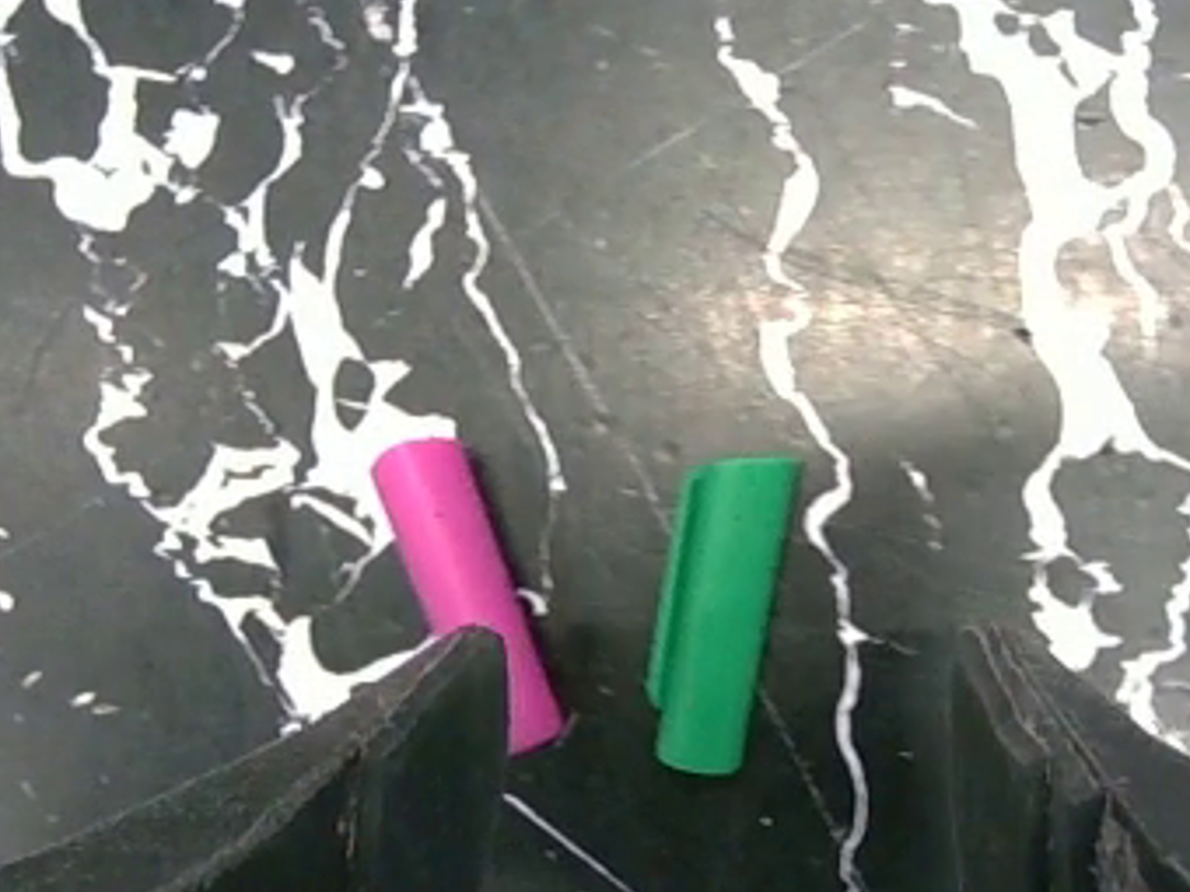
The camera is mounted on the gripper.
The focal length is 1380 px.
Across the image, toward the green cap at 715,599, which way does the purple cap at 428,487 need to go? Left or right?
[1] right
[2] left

1

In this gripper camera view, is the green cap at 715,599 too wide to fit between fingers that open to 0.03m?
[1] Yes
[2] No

2

